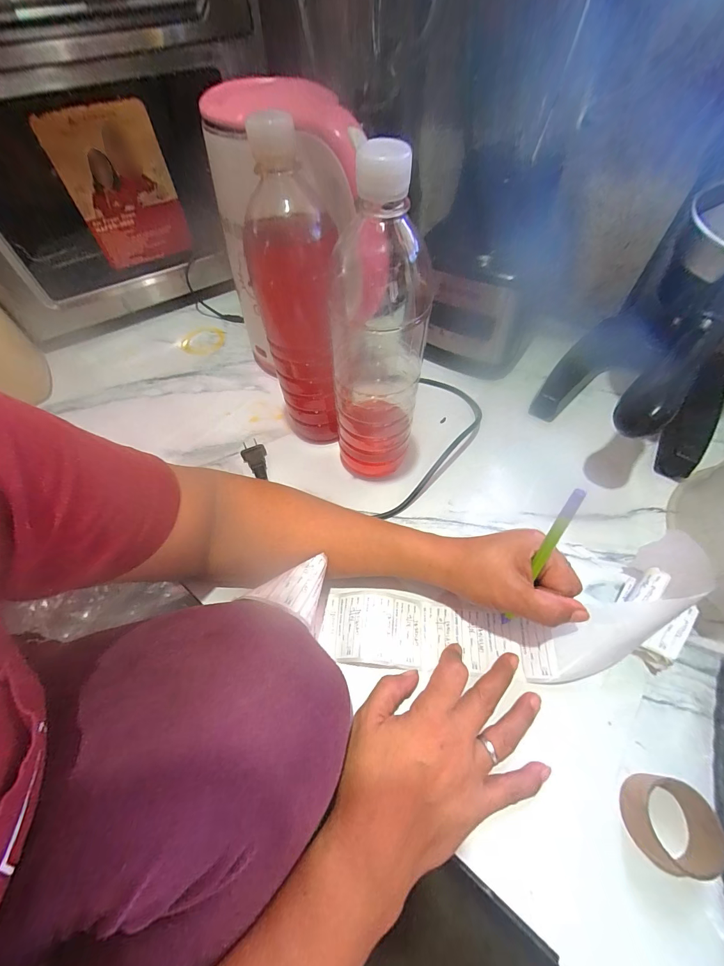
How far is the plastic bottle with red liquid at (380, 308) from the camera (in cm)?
30.3
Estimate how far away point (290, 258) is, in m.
0.302
